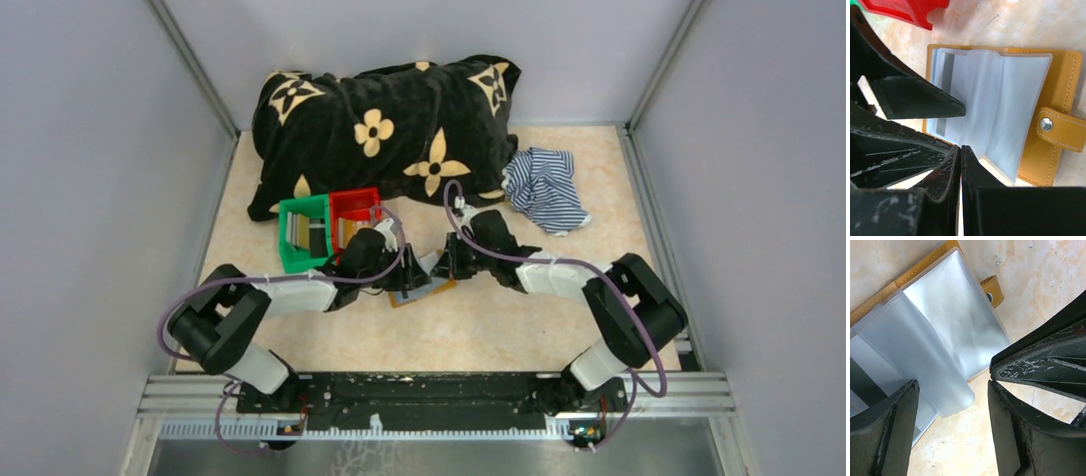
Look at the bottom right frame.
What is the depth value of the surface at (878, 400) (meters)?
about 0.134 m
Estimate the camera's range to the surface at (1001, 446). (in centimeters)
about 10.8 cm
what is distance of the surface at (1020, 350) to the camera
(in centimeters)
about 13.2 cm
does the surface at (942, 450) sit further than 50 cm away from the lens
nope
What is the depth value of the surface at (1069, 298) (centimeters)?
about 30.7 cm
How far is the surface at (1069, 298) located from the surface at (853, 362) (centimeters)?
about 29.3 cm
